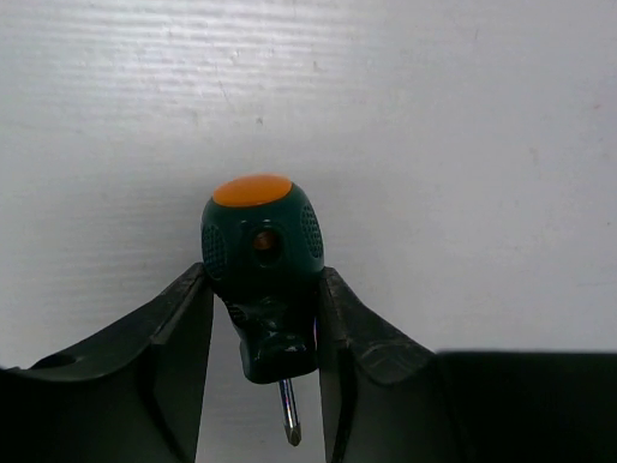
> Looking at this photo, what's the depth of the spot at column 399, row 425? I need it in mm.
Around 51 mm
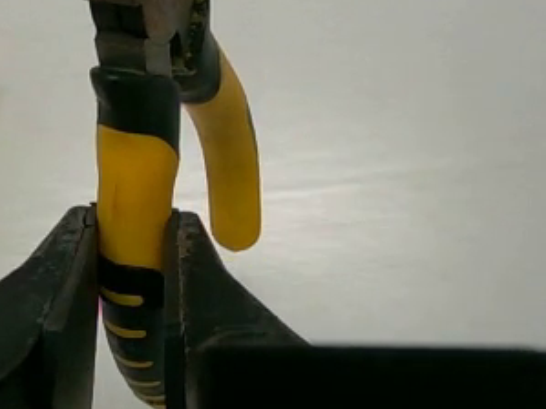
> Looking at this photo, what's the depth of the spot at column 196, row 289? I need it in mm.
Around 99 mm
